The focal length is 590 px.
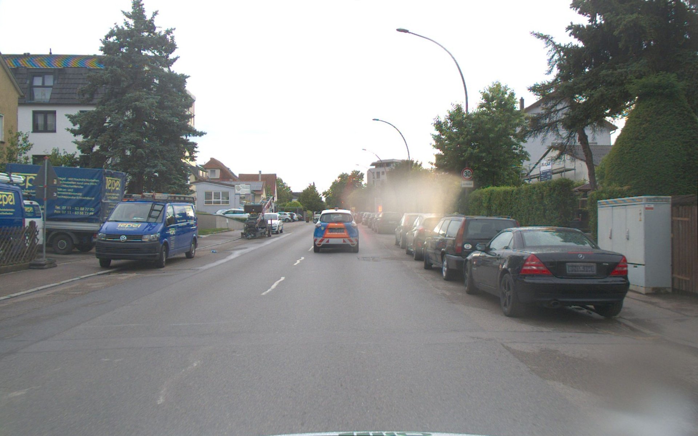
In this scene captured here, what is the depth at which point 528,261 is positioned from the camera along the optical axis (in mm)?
8245

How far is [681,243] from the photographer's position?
1054cm

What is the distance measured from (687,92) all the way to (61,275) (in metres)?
16.8

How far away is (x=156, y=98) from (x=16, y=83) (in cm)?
1002

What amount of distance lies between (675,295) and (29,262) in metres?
15.7

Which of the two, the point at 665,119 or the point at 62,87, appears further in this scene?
the point at 62,87

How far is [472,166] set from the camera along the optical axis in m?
30.7

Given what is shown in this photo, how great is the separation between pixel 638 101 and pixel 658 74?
9.79 ft

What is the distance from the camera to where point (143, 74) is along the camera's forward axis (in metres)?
29.1

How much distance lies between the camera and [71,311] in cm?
940

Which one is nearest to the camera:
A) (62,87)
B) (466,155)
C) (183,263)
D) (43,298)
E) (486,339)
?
(486,339)

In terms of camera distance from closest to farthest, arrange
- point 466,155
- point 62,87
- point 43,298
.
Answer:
point 43,298
point 466,155
point 62,87

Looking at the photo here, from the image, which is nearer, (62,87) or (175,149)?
(175,149)

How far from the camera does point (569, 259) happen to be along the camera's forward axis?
8166 millimetres

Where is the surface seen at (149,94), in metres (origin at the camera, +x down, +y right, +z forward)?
(-5.69, -10.15, 29.11)

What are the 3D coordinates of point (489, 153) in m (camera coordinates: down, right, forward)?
(-2.76, 6.39, 27.79)

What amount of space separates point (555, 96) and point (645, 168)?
7.81m

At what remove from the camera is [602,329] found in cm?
764

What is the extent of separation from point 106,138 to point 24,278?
1467 centimetres

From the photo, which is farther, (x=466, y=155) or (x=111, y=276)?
(x=466, y=155)

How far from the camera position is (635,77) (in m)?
15.4

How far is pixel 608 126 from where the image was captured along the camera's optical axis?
764 inches

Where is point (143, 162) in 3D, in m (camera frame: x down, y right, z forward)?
(-2.33, -10.02, 27.85)
